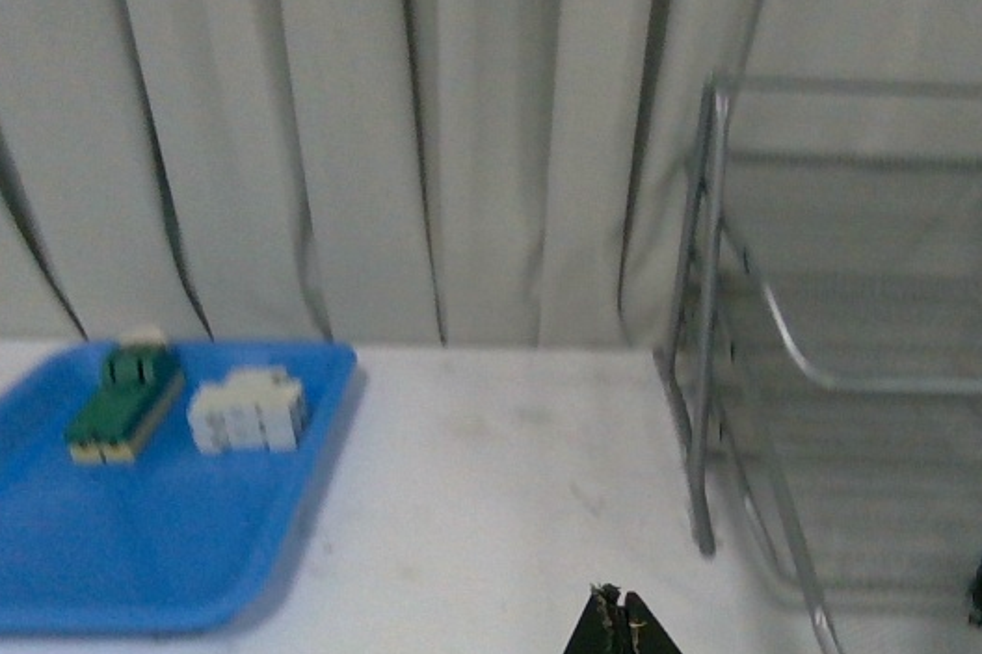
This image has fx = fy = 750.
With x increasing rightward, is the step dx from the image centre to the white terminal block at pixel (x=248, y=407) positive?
no

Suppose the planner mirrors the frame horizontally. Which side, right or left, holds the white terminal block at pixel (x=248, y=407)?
right

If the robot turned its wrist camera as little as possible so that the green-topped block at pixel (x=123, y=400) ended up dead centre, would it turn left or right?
left

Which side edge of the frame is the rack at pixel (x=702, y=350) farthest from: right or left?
left

